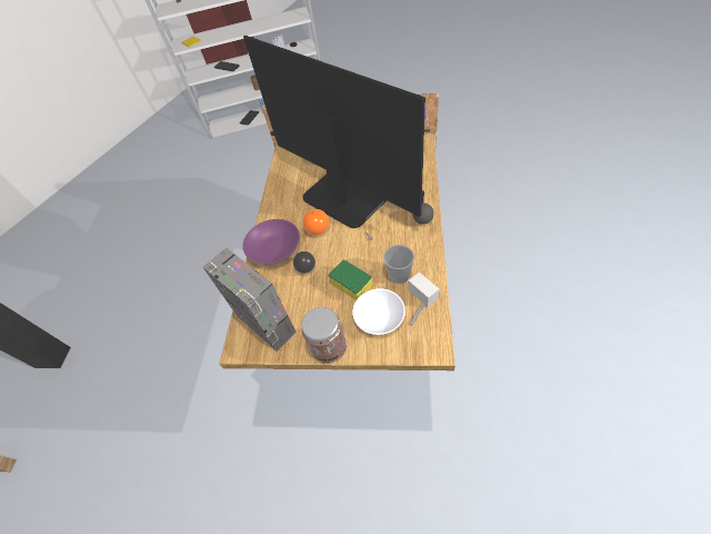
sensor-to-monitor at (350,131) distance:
97.0 centimetres.
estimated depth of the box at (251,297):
77.5 centimetres.
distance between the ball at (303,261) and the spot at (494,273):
119.4 centimetres.
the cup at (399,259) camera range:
101.0 centimetres.
